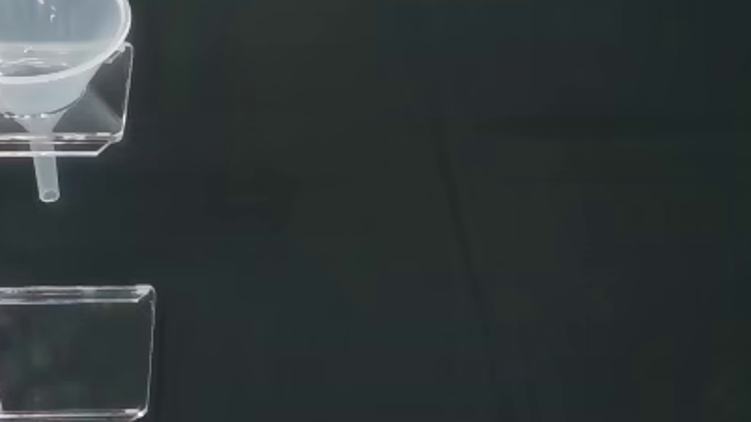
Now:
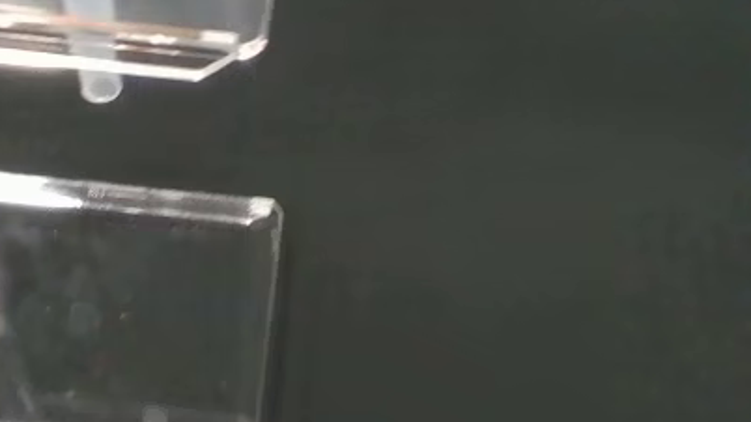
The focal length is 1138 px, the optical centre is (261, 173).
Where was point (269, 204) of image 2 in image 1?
[148, 287]
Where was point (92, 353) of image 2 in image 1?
[47, 376]
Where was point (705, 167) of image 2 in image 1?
[403, 247]
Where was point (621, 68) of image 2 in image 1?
[354, 200]
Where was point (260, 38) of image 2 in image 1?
[117, 135]
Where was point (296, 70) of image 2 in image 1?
[160, 218]
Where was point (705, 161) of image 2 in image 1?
[403, 244]
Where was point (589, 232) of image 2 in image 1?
[337, 286]
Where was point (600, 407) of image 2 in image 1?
[344, 372]
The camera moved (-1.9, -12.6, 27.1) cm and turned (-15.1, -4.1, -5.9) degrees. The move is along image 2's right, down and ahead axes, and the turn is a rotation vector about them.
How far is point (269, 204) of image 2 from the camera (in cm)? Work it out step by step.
Same point in image 1: (148, 287)
Lens distortion: small
With the camera's turn undone = (148, 287) rotated by (15.1, 4.1, 5.9) degrees = (234, -23)
Shift in y = -23 − 204 = -227 px
Pixels from centre = -23 − 173 = -196 px
Depth = (focal length × move down − pixels from centre × move ahead) / shift = (1138 × (-12.6) − (-196) × 27.1) / (-227) = (-14338.8 − (-5311.6)) / (-227) = -9027.2 / (-227) = 39.8 cm
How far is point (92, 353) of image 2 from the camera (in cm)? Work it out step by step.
Same point in image 1: (47, 376)
Lens distortion: small
With the camera's turn undone = (47, 376) rotated by (15.1, 4.1, 5.9) degrees = (128, 55)
Shift in y = 55 − 353 = -298 px
Pixels from centre = 55 − 173 = -118 px
Depth = (focal length × move down − pixels from centre × move ahead) / shift = (1138 × (-12.6) − (-118) × 27.1) / (-298) = (-14338.8 − (-3197.8)) / (-298) = -11141 / (-298) = 37.4 cm
